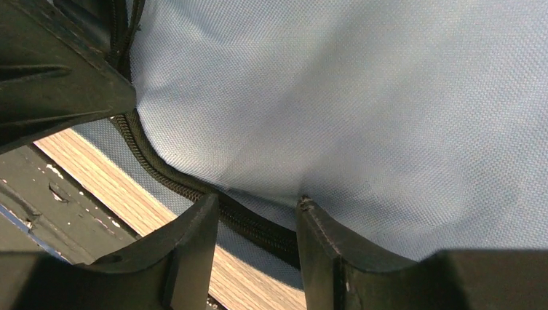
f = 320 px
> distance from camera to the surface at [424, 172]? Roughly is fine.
About 13 cm
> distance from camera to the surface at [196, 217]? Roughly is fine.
About 11 cm
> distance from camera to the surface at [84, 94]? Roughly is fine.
About 12 cm
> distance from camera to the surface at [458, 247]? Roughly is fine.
About 14 cm
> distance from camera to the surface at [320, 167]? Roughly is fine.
About 14 cm
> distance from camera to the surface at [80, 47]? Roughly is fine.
About 11 cm
